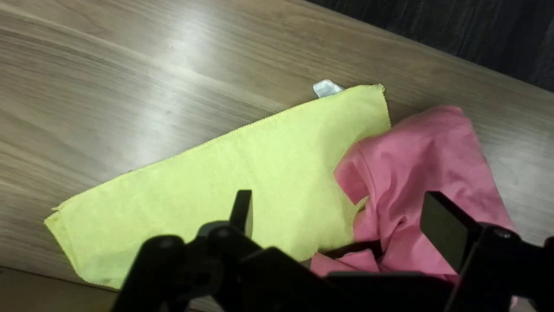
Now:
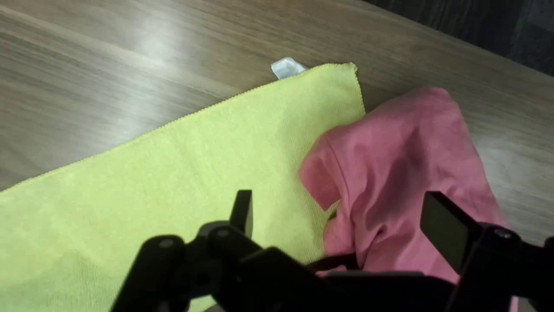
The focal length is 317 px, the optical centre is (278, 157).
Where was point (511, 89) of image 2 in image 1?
[521, 106]
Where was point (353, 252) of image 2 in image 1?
[378, 238]
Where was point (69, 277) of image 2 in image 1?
hidden
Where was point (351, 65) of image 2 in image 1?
[380, 86]
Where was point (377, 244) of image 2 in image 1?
[398, 232]
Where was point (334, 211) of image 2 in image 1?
[363, 205]
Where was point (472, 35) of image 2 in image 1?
[504, 39]
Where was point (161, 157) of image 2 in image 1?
[224, 158]
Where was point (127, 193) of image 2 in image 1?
[198, 186]
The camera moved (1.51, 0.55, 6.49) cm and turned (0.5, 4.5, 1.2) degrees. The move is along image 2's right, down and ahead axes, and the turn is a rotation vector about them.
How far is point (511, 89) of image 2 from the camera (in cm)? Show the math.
Match in image 1: (521, 106)
Lens distortion: small
With the camera's turn undone = (521, 106) rotated by (-0.5, -4.5, -1.2) degrees = (482, 107)
Parallax in x = 482 - 511 = -29 px
Pixels from centre = 482 - 278 = 204 px
Depth = (focal length * move right - pixels from centre * move ahead) / parallax = (317 * 1.51 - 204 * 6.49) / (-29) = (478.67 - 1323.96) / (-29) = -845.29 / (-29) = 29.1 cm
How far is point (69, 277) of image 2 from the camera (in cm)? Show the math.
Match in image 1: hidden, so can't triangulate
Estimated depth: about 25.7 cm
